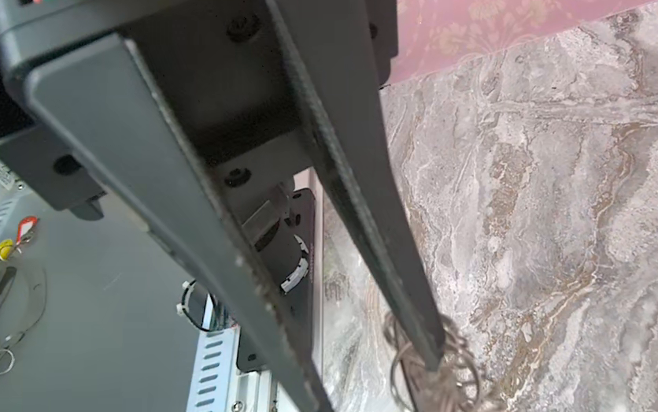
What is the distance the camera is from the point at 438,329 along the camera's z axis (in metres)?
0.107

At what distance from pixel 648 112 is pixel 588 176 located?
0.337 feet

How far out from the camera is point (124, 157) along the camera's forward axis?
10.7 cm

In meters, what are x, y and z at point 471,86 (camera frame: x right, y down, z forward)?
(0.181, -0.140, 0.638)

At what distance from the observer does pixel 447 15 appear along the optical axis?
27.84 inches

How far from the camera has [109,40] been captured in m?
0.111

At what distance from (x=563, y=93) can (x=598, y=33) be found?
0.110 meters

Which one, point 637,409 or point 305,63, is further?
point 637,409

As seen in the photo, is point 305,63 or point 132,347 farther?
point 132,347

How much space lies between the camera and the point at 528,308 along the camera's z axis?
432 mm

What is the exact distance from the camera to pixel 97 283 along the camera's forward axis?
0.677 meters

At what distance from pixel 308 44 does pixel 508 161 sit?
0.472 metres

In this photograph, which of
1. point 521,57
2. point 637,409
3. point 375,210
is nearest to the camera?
point 375,210

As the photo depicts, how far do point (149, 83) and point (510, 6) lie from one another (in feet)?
2.266

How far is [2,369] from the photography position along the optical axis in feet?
2.117

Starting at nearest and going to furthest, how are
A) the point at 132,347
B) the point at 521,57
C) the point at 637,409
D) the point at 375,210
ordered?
1. the point at 375,210
2. the point at 637,409
3. the point at 132,347
4. the point at 521,57

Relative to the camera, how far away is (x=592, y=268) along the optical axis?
429mm

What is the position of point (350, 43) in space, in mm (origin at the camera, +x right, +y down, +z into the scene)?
(6, -32, 113)

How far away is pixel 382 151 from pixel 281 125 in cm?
4.7

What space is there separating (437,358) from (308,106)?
57 mm

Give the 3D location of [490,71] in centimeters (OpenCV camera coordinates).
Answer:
(20.7, -15.9, 64.2)

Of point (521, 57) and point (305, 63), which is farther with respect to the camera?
point (521, 57)

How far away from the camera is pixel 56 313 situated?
0.672 metres
